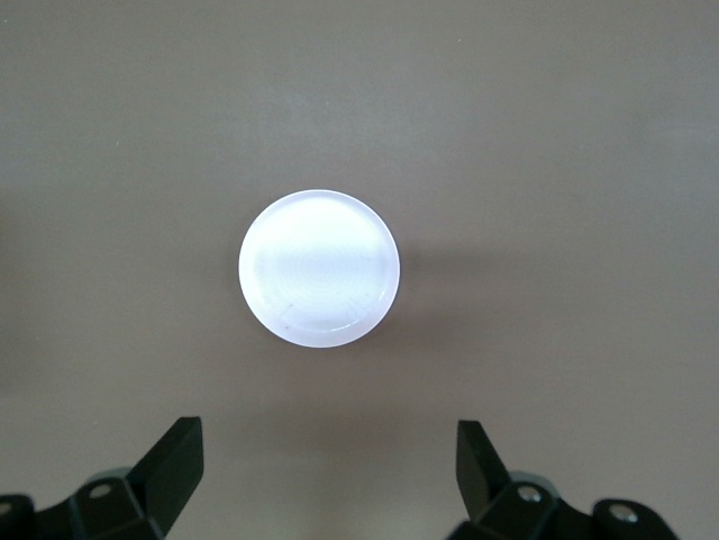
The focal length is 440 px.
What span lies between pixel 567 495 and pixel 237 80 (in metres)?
0.66

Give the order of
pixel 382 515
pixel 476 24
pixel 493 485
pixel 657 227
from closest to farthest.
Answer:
1. pixel 493 485
2. pixel 476 24
3. pixel 657 227
4. pixel 382 515

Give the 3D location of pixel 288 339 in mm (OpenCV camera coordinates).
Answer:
(-88, 80, 517)

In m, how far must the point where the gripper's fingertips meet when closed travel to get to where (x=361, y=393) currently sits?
0.39

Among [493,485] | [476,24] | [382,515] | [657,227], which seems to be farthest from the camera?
[382,515]

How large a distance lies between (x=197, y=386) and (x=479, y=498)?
1.592 feet

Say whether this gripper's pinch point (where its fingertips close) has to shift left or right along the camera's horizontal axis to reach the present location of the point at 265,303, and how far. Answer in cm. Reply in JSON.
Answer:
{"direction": "left", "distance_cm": 10.3}

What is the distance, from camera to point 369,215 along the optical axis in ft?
1.63

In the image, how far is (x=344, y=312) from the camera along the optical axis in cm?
51.9

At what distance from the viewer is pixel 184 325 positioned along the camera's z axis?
524mm

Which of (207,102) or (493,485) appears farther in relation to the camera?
(207,102)

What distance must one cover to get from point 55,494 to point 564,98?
792 millimetres

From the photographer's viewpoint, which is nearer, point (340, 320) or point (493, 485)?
point (493, 485)

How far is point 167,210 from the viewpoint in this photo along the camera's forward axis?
0.50 m

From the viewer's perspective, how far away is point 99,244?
50.6 cm

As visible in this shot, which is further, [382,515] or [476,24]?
[382,515]

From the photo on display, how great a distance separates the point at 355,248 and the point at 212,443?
0.31 m

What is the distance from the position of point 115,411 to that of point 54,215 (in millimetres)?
247

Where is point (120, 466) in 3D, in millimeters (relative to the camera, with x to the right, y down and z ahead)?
(-309, 248, 550)

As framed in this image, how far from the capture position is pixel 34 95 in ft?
1.56

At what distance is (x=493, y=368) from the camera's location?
54.0 centimetres

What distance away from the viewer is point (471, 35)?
47.5cm

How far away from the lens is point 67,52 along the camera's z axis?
18.51 inches

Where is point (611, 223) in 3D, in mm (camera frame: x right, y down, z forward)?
(296, -58, 513)

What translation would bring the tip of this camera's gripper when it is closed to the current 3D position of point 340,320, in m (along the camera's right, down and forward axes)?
(-0.015, -0.002, 0.357)

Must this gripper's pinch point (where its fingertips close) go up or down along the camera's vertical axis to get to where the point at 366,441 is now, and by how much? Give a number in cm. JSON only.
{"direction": "down", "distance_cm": 15.6}

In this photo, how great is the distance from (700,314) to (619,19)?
14.25 inches
